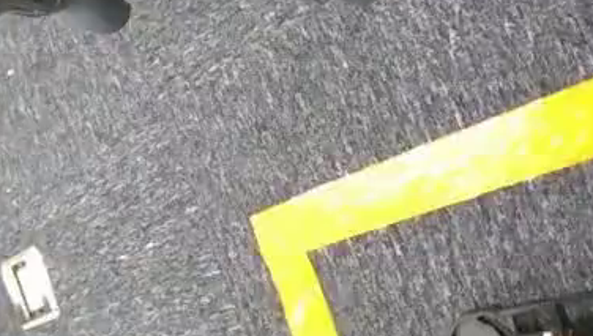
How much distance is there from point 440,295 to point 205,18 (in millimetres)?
367

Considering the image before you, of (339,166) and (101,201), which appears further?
(101,201)

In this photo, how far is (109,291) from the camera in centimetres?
85.6

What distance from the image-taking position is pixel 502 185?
57.5 cm

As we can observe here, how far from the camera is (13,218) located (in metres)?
0.943

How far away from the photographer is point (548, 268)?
564 millimetres

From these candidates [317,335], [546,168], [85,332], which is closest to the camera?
[546,168]

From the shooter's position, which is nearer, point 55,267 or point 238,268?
point 238,268

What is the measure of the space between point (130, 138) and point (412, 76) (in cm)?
35.7

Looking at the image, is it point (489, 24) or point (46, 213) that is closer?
point (489, 24)

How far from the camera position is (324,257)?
675 millimetres

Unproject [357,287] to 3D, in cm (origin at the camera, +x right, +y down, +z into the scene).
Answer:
(5.7, 11.7, 66.0)

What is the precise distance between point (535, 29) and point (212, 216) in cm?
37.5

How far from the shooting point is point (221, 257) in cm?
74.7

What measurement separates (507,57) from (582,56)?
0.179 feet

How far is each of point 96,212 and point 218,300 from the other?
0.211 metres

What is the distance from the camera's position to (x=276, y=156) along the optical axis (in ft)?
2.262

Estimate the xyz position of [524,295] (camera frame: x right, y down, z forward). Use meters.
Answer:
(0.186, 0.107, 0.576)

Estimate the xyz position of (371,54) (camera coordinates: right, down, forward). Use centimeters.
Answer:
(6.4, -10.0, 62.2)

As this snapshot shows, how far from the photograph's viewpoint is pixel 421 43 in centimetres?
59.6

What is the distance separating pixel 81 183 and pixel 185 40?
0.254 meters

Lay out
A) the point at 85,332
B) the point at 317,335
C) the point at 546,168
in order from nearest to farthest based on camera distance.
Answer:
the point at 546,168, the point at 317,335, the point at 85,332

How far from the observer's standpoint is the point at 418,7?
595mm
